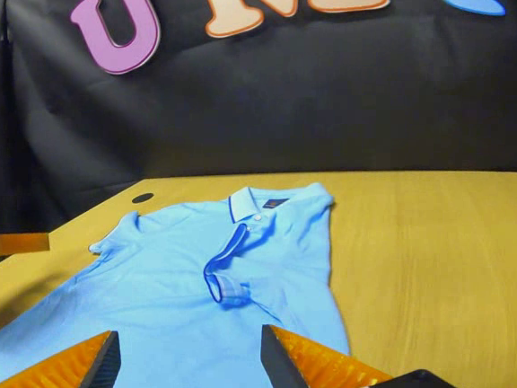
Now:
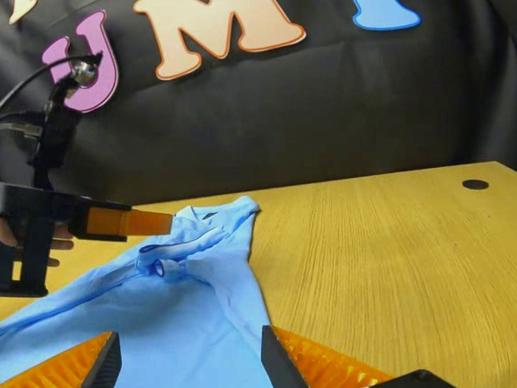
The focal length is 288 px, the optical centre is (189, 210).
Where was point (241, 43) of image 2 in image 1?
[312, 1]
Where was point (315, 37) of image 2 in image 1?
[399, 6]
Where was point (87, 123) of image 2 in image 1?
[124, 86]
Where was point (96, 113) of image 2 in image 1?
[135, 74]
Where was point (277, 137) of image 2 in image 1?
[353, 114]
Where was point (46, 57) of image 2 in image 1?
[75, 17]
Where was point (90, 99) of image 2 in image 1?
[126, 58]
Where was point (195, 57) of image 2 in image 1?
[255, 14]
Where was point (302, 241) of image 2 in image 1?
[391, 259]
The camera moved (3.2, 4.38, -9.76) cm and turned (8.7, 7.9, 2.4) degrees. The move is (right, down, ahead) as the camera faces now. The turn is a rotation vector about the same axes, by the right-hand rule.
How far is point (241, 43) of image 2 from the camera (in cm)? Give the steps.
In image 1: (312, 1)
Lens distortion: too large to triangulate
Estimated depth ≈ 52.2 cm
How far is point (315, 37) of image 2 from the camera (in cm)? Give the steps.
In image 1: (399, 6)
Lens distortion: too large to triangulate
Estimated depth ≈ 45.4 cm
